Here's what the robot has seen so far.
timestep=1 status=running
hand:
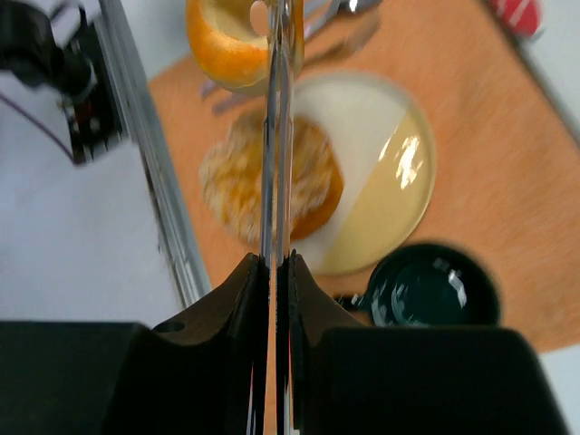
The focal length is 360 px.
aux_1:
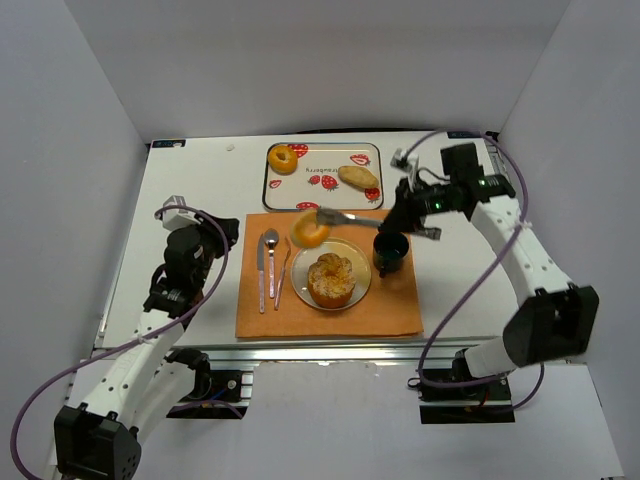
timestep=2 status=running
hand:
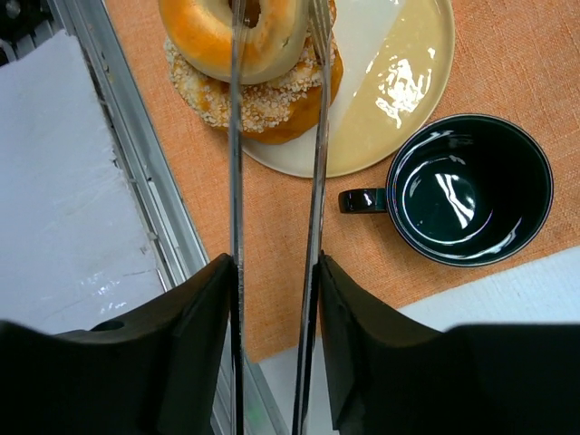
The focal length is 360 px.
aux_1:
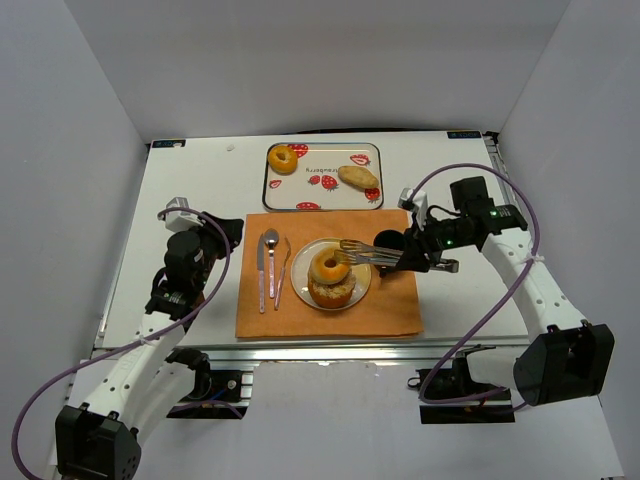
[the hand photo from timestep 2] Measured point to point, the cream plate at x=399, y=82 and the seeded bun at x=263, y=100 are 12.1 centimeters apart.
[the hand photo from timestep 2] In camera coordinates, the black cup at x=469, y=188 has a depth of 27.0 centimeters.
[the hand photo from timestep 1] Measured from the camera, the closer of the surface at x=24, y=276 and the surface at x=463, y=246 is the surface at x=463, y=246.
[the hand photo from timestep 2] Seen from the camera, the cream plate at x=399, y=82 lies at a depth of 28.5 centimeters.
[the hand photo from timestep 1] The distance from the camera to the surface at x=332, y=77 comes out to 37.8 centimeters.
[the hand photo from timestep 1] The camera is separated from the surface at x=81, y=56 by 51.1 centimeters.
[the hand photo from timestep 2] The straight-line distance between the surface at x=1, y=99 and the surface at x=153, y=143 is 21.7 centimeters.
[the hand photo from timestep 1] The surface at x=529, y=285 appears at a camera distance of 28.5 centimeters.
